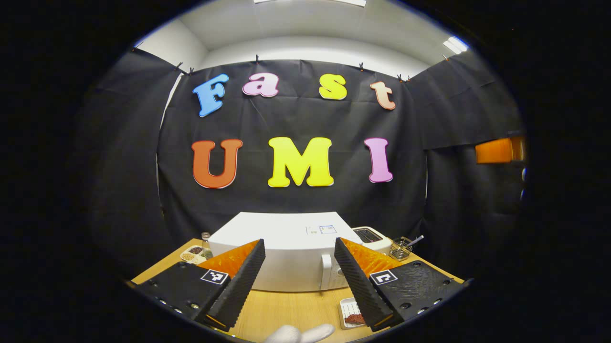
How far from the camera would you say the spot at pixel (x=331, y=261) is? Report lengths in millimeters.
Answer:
327 millimeters
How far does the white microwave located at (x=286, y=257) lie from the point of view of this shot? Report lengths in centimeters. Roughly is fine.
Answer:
32 centimeters
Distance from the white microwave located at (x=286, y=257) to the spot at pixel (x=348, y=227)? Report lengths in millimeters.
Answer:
214 millimeters
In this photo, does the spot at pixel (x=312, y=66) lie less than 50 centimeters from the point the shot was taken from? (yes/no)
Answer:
No
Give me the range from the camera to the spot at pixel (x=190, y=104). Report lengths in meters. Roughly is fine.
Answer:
0.71 meters
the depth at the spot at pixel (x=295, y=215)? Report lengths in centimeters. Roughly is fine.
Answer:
56 centimeters
